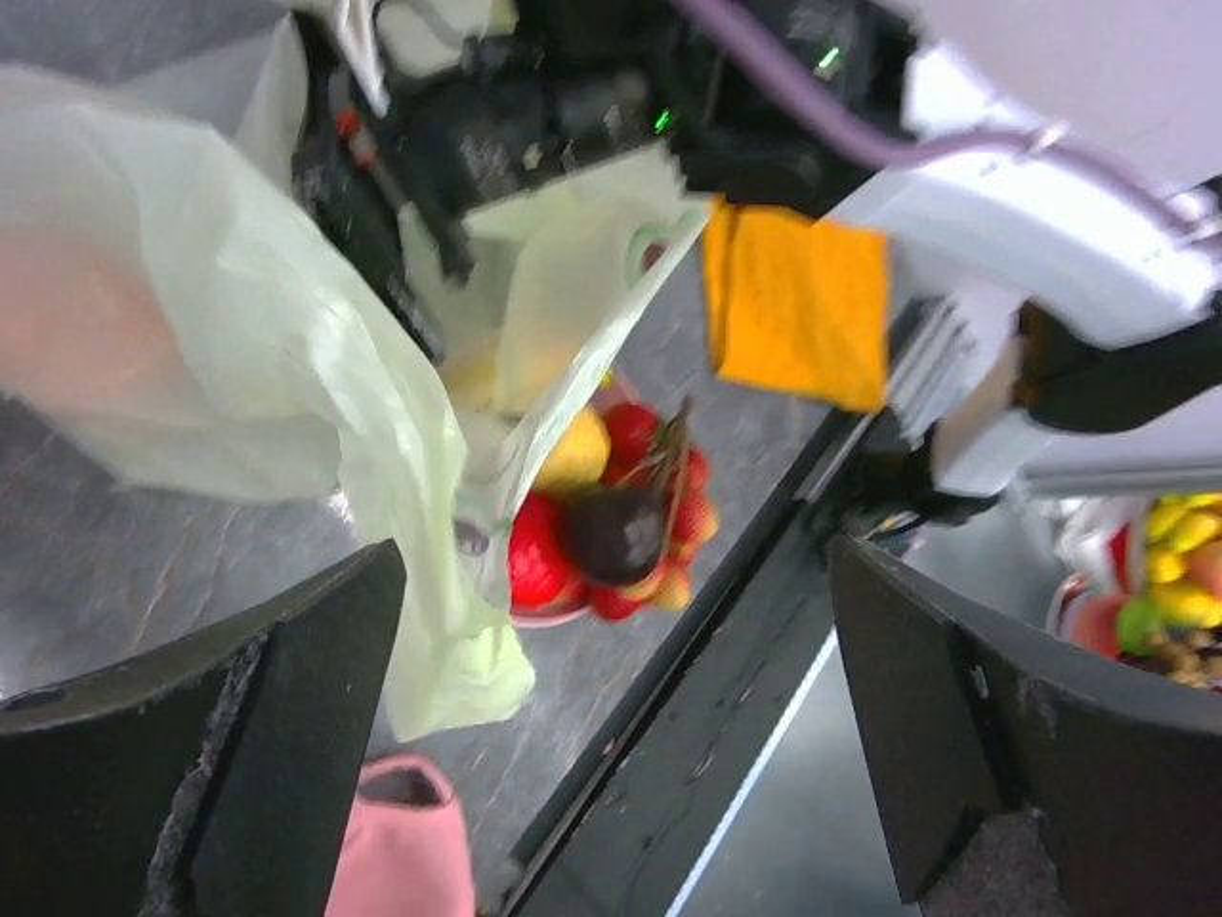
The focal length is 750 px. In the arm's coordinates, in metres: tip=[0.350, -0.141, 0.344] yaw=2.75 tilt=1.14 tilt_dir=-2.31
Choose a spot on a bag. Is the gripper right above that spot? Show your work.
Bag: at (294, 402)
Going straight down, the gripper lands at: (261, 566)
Error right in the picture ≈ -0.046 m, after correcting for the viewing angle (in raw pixels, the point is right of the landing spot)
Error up in the picture ≈ 0.038 m
Picture right, in the arm's axes = (cos(yaw), sin(yaw)) = (cos(2.75), sin(2.75)) = (-0.924, 0.382)
Picture up, in the arm's axes = (-sin(yaw), cos(yaw)) = (-0.382, -0.924)
Move = error right × picture right + error up × picture up = -0.046 × (-0.924, 0.382) + 0.038 × (-0.382, -0.924) = (0.028, -0.053) m
New position = tip + move = (0.350, -0.141) + (0.028, -0.053) = (0.378, -0.194) m
Distance to move = √(0.028² + (-0.053)²) = 0.060 m
Lined up (within 0.02 m)? 0.060 ≥ 0.02, so no
